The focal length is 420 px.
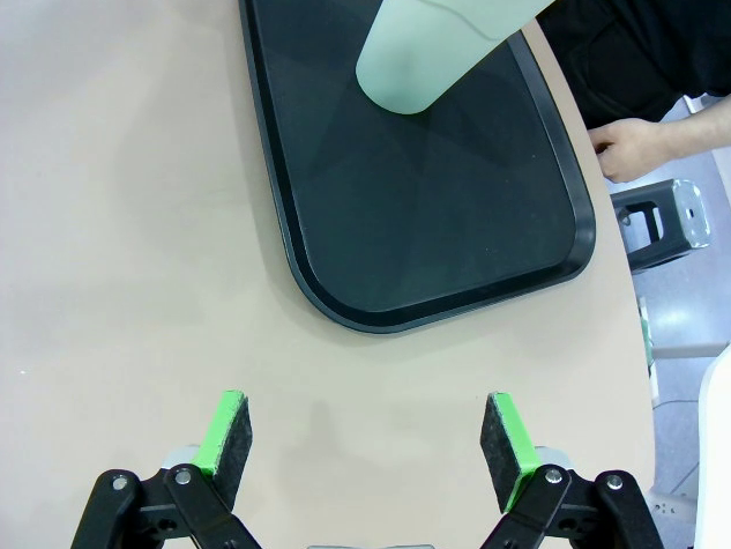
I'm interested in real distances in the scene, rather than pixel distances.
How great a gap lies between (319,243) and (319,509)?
17.3 centimetres

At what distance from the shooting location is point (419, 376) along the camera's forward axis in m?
0.274

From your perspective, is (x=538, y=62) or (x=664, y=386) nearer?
(x=538, y=62)

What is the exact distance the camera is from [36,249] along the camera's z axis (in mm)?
210

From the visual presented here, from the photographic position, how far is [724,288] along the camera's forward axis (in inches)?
71.60

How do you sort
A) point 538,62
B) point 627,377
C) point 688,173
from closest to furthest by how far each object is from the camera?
point 627,377
point 538,62
point 688,173

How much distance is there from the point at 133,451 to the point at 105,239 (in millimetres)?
132

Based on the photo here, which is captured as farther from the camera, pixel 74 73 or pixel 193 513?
pixel 74 73

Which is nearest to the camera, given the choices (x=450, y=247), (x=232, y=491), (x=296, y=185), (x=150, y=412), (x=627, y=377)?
(x=232, y=491)

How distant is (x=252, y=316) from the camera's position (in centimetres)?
24.8

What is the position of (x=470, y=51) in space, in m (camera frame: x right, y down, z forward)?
(0.063, -0.135, 0.222)

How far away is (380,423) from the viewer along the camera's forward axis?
0.261 metres

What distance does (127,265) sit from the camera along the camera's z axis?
0.229m

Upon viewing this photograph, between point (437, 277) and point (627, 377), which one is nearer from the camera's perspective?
point (437, 277)

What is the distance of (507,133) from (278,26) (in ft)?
0.684

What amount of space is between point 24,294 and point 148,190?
0.358ft

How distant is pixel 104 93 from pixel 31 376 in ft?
0.654

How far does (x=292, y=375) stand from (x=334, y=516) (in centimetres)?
9.9

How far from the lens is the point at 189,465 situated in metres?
0.093

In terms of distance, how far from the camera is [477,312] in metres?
0.296

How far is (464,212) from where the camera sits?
0.990ft

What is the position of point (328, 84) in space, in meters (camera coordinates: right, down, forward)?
(-0.027, -0.140, 0.286)

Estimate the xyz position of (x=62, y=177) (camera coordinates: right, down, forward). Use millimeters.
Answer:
(-202, -66, 222)
